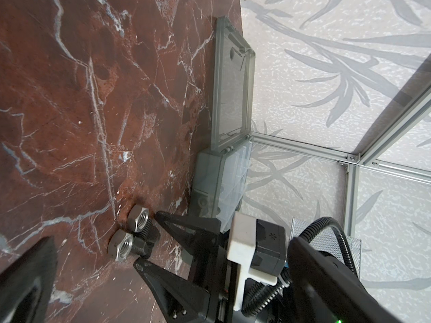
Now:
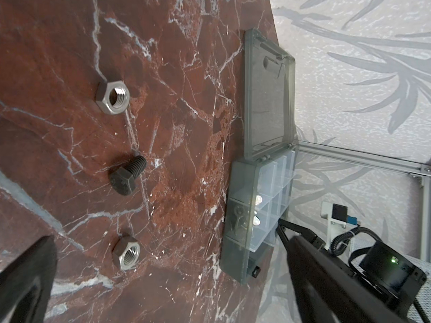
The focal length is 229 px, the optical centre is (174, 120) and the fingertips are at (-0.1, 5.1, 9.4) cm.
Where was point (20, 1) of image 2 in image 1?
out of view
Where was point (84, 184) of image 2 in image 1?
[38, 185]
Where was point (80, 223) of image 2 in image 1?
[32, 235]
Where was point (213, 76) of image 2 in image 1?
[186, 62]
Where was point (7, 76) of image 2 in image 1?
out of view
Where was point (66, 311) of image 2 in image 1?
out of view
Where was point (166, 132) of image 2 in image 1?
[136, 121]
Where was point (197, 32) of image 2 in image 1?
[173, 11]
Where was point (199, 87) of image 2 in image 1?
[172, 73]
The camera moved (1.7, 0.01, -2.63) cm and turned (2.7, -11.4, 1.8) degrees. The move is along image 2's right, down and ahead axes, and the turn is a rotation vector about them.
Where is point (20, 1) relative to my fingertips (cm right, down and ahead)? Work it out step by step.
In image 1: out of view, so can't triangulate
Estimated depth ≈ 13.2 cm
Right of the camera ≈ -8.9 cm
Down from the camera ≈ -6.4 cm
From the fingertips = (right, down, depth) − fingertips = (-8.9, -6.4, 13.2) − (-0.1, 5.1, 9.4) = (-8.8, -11.5, 3.8) cm
Between the fingers? no
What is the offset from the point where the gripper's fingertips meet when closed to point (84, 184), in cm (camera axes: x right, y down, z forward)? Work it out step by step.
In image 1: (38, 185)
Lens distortion: small
Without the rotation = (38, 185) rotated by (-2.7, 11.4, -1.8) degrees = (94, 194)
Shift in x = 94 − 84 = 10 px
Pixels from centre = 94 − 174 = -80 px
Depth = (focal length × move right − pixels from centre × move ahead) ÷ shift = (229 × 1.7 − (-80) × (-2.63)) ÷ 10 = (389.3 − 210.4) ÷ 10 = 178.9 ÷ 10 = 17.9 cm
Right of the camera ≈ -7.0 cm
Down from the camera ≈ 4.7 cm
From the fingertips = (right, down, depth) − fingertips = (-7.0, 4.7, 17.9) − (-0.1, 5.1, 9.4) = (-6.9, -0.4, 8.5) cm
Between the fingers? no
